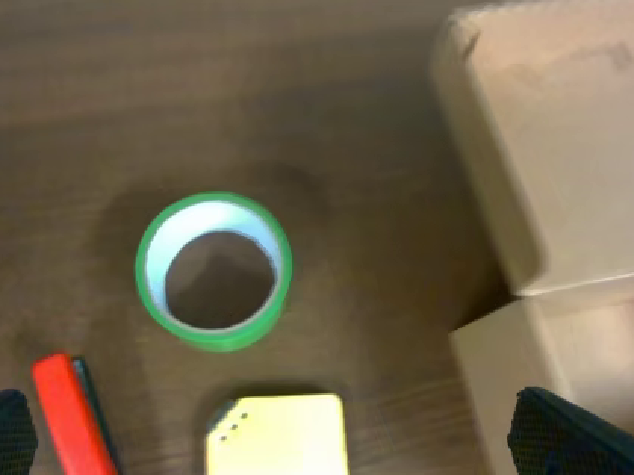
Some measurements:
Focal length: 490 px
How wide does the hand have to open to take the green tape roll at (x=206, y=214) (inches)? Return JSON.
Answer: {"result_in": 3.5}
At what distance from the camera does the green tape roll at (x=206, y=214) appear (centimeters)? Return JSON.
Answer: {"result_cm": 30.8}
